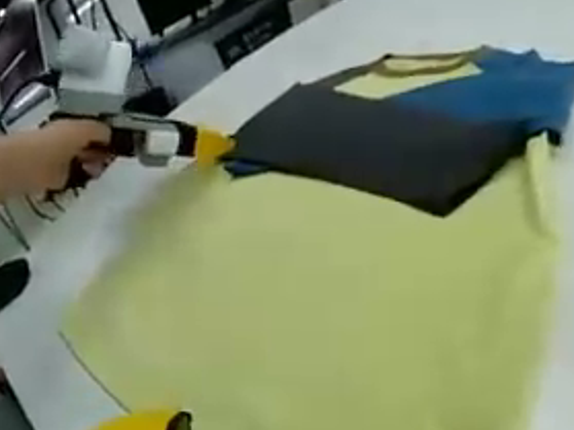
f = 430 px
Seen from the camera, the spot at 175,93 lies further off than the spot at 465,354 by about 230.8 centimetres.
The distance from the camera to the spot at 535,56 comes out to 34.2 centimetres.
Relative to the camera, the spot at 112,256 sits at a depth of 40.1 centimetres.
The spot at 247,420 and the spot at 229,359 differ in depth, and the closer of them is the spot at 247,420.
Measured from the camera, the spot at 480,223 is 21.6 centimetres away.
